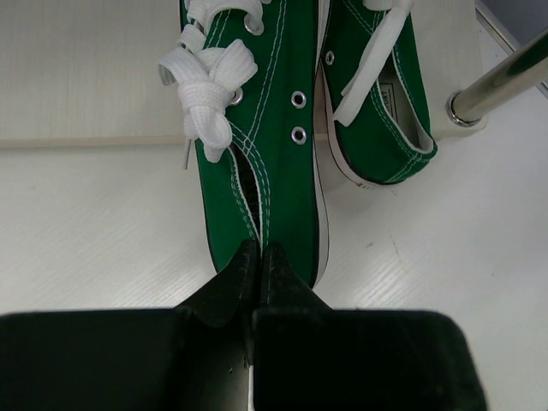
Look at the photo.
Say the depth of the shiny post seen at 497,86.

Approximately 21.7 cm

Say the depth of the point at 19,26.

Approximately 24.6 cm

Say the depth of the point at 524,265.

Approximately 31.7 cm

Say the depth of the point at 450,249.

Approximately 31.4 cm

Say the depth of the point at 181,157.

Approximately 30.7 cm

Say the depth of the point at 502,74.

Approximately 20.9 cm

Tell me the distance from the viewpoint to the point at 348,56.

Approximately 20.4 cm

Can you tell how far the point at 236,26 is from the camera?

Approximately 13.4 cm

